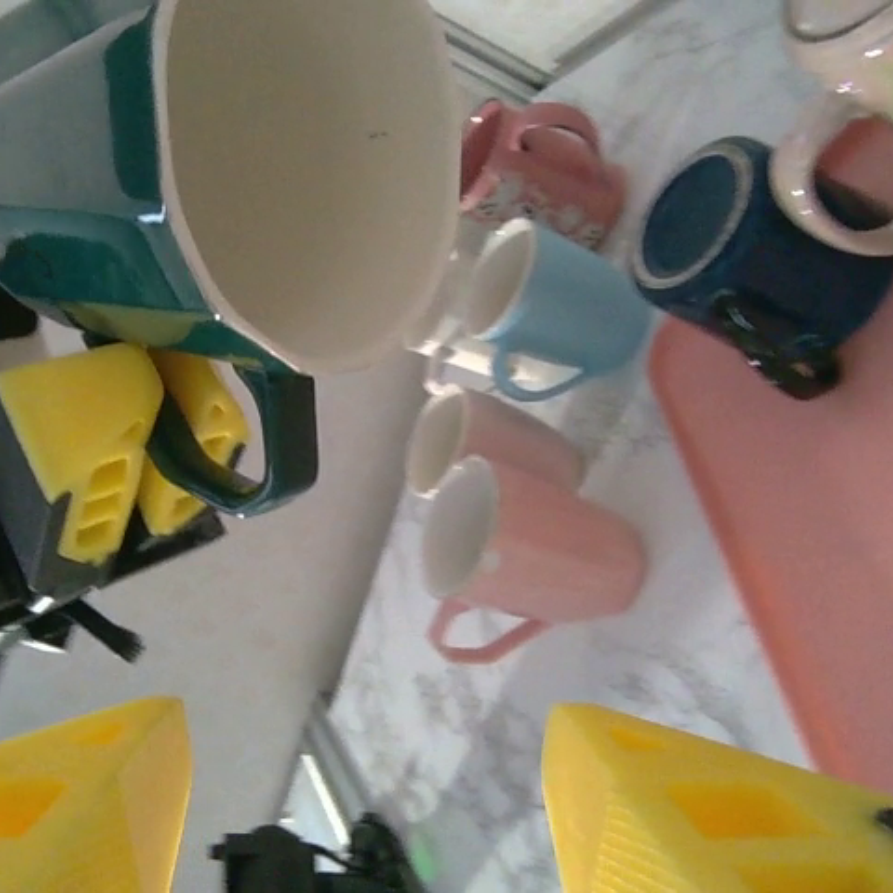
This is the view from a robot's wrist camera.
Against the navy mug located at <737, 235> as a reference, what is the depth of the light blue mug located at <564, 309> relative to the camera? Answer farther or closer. farther
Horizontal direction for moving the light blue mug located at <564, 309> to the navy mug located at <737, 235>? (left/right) right
